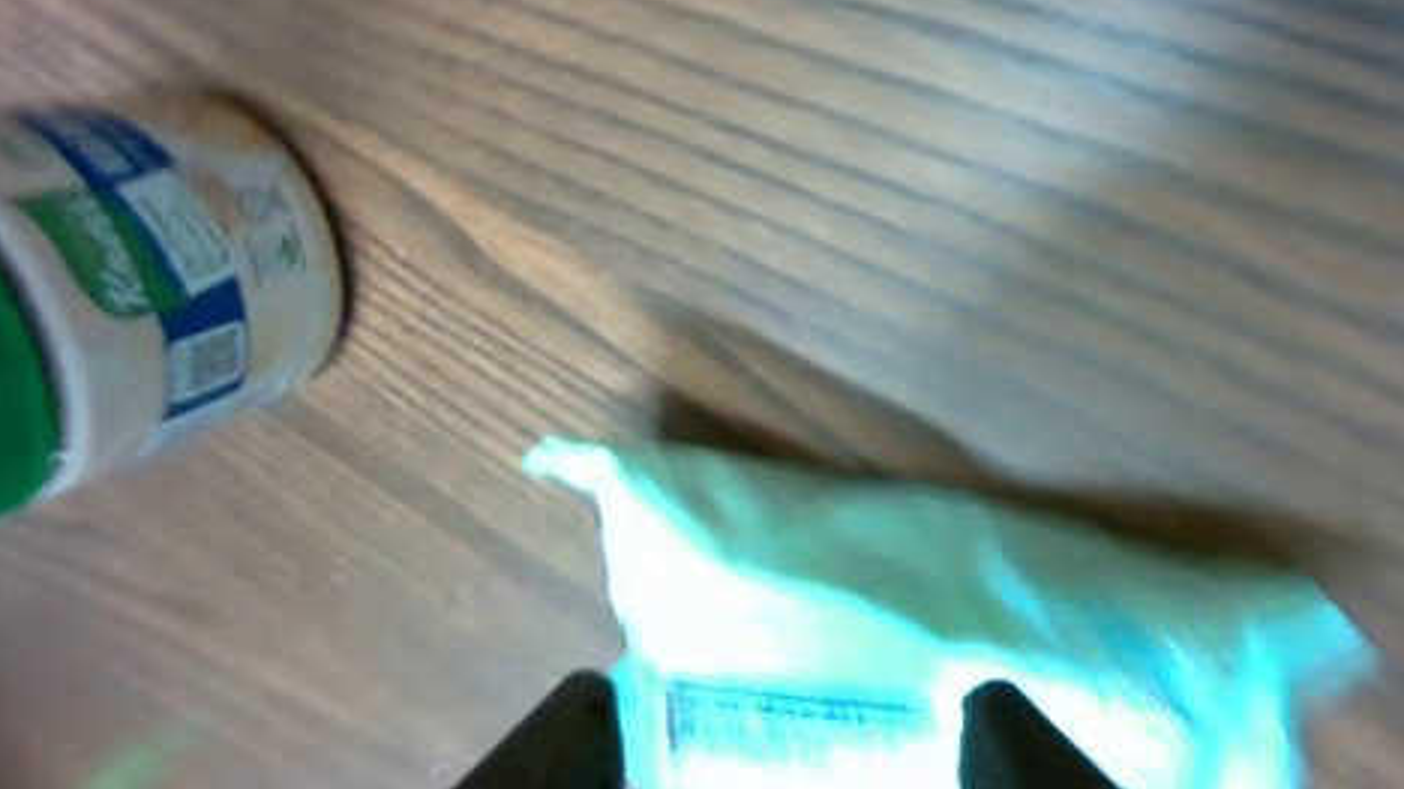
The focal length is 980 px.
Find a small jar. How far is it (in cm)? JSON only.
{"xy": [100, 277], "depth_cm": 15.6}
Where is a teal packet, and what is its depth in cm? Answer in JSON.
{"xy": [826, 598], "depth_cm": 15.5}
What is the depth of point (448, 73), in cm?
17.6
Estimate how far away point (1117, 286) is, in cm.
14.2
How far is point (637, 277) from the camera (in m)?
0.176
